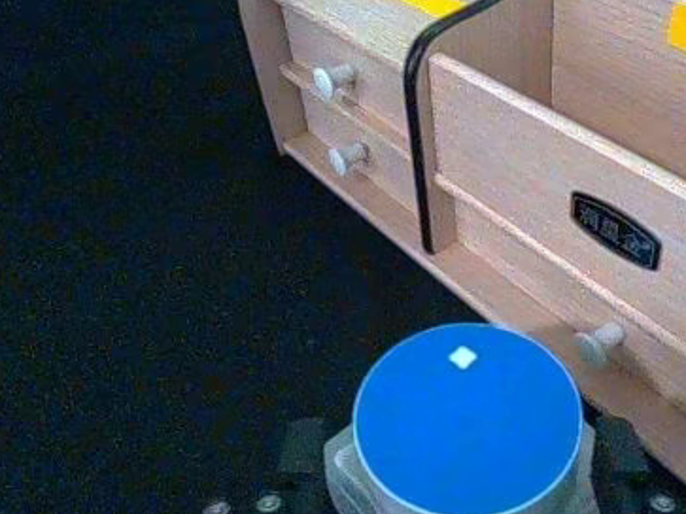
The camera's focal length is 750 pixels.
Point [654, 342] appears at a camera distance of 207 millimetres.
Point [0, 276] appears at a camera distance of 326 millimetres.
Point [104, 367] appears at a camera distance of 279 millimetres.
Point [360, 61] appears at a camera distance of 274 millimetres.
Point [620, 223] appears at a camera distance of 187 millimetres.
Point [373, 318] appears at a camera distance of 275 millimetres.
